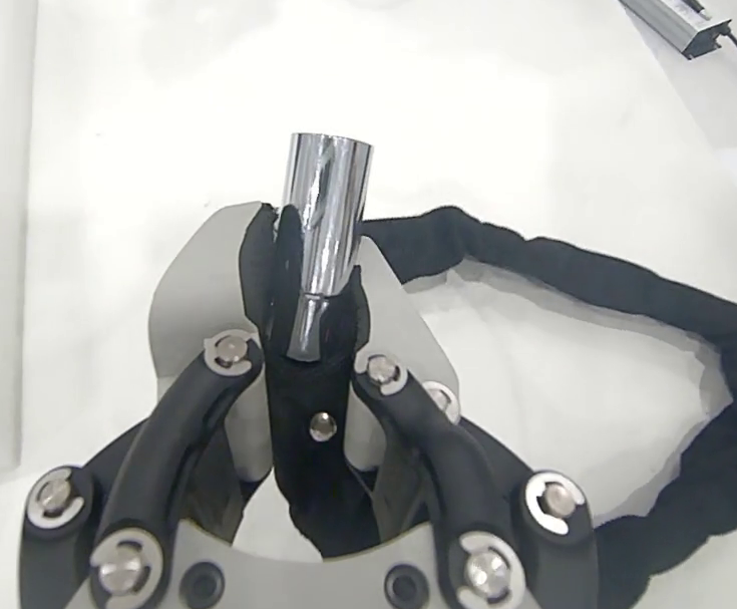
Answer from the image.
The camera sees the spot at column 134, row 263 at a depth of 20.7 centimetres.
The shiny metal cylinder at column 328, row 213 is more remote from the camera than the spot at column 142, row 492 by 4.1 centimetres.
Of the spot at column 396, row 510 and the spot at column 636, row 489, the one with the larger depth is the spot at column 636, row 489.
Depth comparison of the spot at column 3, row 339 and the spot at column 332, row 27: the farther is the spot at column 332, row 27.
